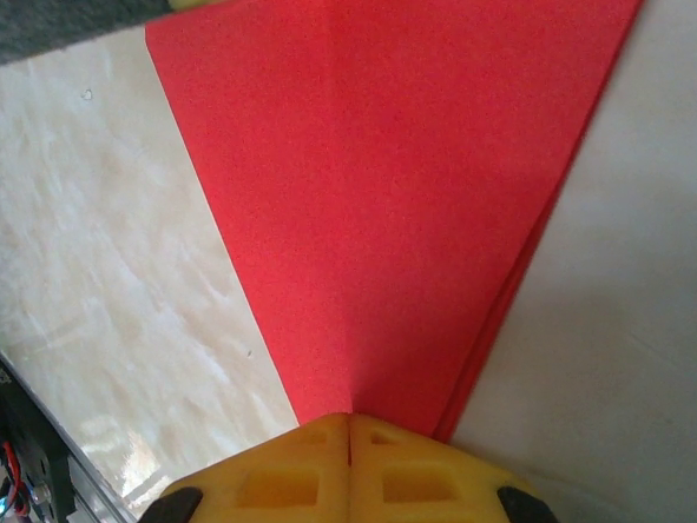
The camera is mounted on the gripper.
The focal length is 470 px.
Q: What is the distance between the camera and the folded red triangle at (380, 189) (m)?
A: 0.076 m.
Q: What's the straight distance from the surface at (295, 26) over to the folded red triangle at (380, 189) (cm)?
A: 3.2 cm.
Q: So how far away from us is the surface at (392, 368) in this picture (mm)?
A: 83 mm.
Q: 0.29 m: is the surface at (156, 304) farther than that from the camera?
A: Nope.
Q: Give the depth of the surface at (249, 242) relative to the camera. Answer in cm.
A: 10.3 cm.
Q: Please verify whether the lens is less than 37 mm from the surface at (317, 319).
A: Nope.
